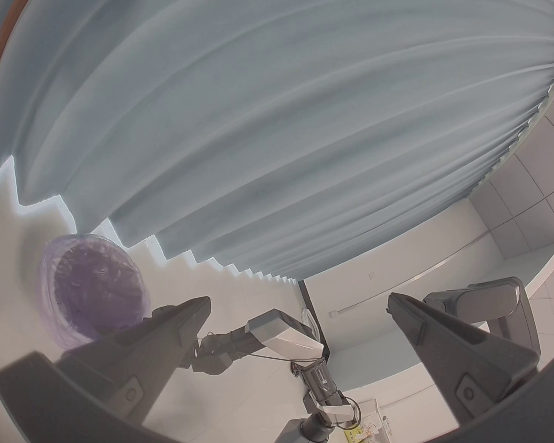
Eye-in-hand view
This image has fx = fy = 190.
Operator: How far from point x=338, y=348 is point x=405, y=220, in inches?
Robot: approx 71.9 inches
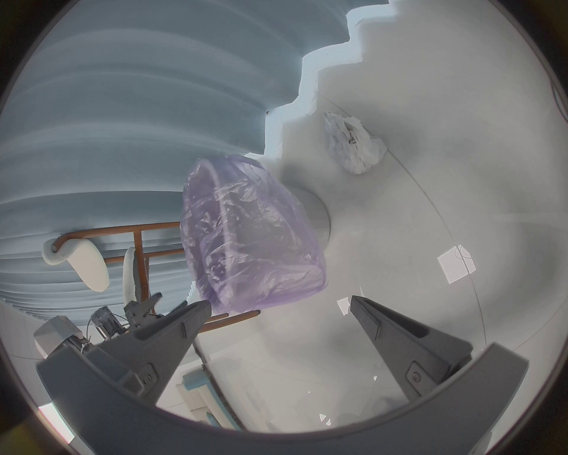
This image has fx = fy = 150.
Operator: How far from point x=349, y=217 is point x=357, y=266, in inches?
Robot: approx 3.9 inches
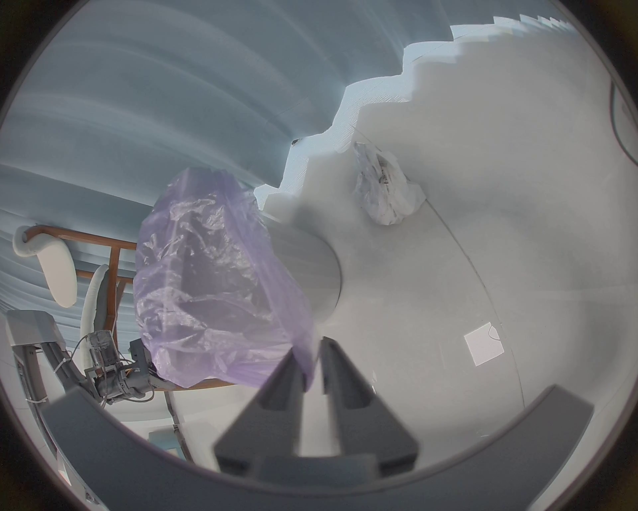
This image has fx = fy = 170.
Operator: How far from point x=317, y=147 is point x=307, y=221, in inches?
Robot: approx 8.0 inches
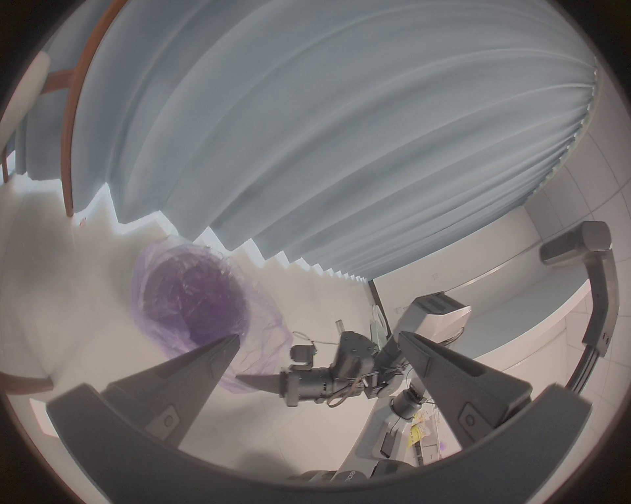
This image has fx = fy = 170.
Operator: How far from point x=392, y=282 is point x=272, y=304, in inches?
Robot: approx 83.0 inches
